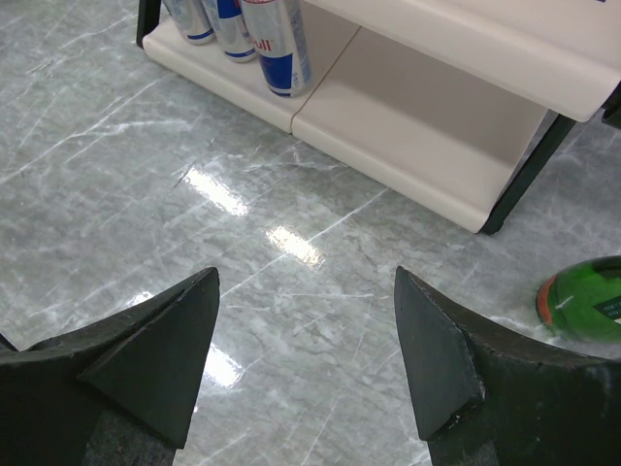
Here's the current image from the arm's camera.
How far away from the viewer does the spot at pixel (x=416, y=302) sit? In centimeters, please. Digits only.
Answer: 11.3
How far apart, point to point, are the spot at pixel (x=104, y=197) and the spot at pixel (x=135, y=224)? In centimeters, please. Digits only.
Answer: 5.6
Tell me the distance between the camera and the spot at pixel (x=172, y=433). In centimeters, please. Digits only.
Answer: 10.3
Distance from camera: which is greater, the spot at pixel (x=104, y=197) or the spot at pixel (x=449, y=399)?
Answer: spot at pixel (x=104, y=197)
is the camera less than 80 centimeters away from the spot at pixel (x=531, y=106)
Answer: Yes.
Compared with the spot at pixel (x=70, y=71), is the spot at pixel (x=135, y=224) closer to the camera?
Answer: Yes.
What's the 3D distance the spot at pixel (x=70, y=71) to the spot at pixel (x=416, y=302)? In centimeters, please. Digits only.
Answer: 58.5
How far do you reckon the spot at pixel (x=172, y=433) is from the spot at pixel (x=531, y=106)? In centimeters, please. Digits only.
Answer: 43.9
